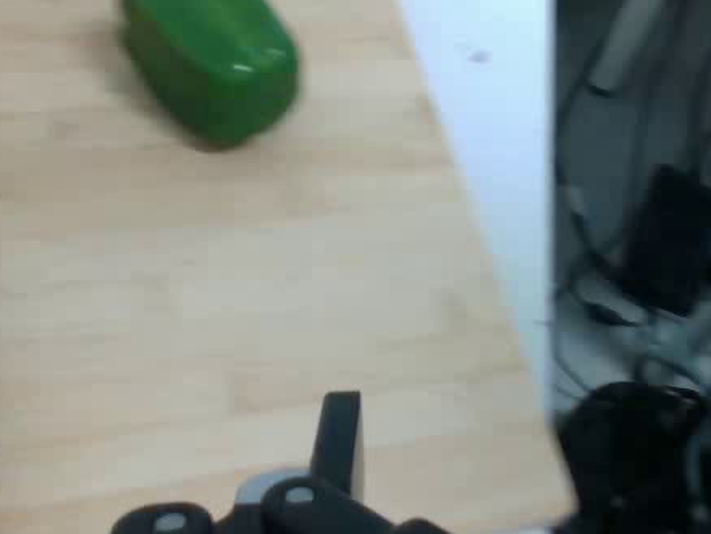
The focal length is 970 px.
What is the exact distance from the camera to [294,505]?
0.442 ft

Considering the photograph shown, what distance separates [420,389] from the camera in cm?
44.6

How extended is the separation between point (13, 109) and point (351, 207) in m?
0.163

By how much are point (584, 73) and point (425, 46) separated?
1131mm

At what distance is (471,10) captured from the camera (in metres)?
0.587

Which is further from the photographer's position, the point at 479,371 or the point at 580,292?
the point at 580,292

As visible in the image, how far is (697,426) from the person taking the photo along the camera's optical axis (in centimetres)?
101.5

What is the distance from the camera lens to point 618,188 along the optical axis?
59.16 inches

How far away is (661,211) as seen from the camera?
52.43 inches

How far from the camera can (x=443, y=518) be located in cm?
41.5

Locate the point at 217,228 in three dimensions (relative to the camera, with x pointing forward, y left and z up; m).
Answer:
(0.467, 0.065, 0.018)

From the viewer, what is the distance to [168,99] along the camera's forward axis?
0.485 meters

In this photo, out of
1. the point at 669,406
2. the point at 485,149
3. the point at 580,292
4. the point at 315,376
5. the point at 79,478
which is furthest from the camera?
the point at 580,292

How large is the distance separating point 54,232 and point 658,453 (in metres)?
0.773

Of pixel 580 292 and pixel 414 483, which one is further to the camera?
pixel 580 292

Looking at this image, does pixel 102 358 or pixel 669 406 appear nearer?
pixel 102 358

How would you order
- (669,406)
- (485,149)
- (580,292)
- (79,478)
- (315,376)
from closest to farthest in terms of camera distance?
(79,478) → (315,376) → (485,149) → (669,406) → (580,292)

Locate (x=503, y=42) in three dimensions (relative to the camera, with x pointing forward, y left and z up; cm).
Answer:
(57.8, -8.7, 13.2)

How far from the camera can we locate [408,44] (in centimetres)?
55.8

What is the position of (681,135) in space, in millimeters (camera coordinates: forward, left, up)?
(1593, -535, 217)

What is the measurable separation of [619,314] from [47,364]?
105.5cm

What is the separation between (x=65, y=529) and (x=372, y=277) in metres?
0.177

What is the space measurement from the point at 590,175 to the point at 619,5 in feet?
1.362
